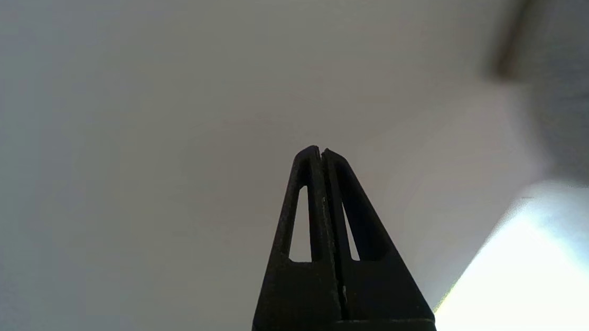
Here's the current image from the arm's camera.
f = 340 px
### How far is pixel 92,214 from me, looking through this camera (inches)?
10.4 inches

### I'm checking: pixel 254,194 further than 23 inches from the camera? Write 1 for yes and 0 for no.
0

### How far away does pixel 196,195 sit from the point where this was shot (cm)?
26.5 centimetres

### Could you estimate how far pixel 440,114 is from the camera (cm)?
24.6 centimetres

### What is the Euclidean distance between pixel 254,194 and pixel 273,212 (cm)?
3.2 centimetres

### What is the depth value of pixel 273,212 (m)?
0.297 metres

